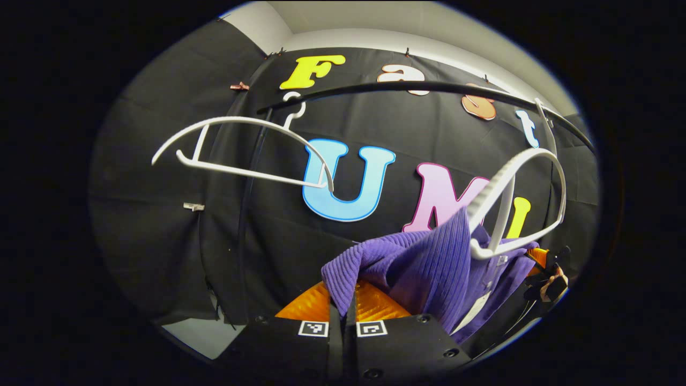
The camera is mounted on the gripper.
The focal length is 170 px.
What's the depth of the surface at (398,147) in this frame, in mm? 575 mm
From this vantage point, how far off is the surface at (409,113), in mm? 569 mm
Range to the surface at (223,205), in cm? 62.8 cm
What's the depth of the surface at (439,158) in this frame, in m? 0.544 m
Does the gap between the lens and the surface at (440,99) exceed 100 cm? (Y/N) N
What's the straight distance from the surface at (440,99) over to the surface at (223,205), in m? 1.094 m
